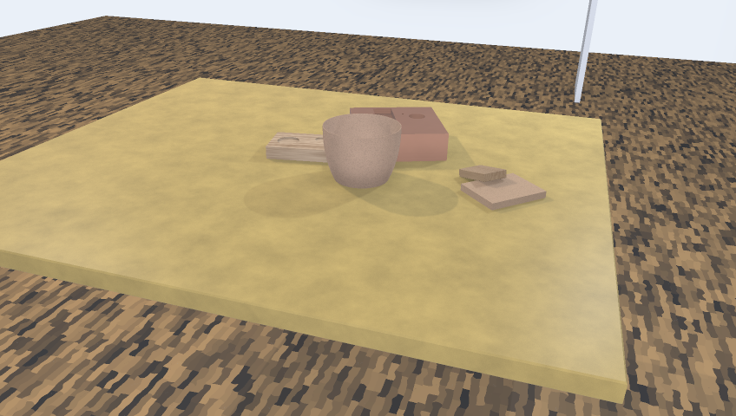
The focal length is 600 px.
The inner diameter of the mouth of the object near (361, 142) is 5.3 inches.
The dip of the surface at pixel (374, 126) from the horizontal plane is 86°.
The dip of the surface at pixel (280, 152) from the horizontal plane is 90°.
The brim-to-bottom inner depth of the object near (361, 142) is 3.8 inches.
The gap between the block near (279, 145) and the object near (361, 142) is 1.0 inches.
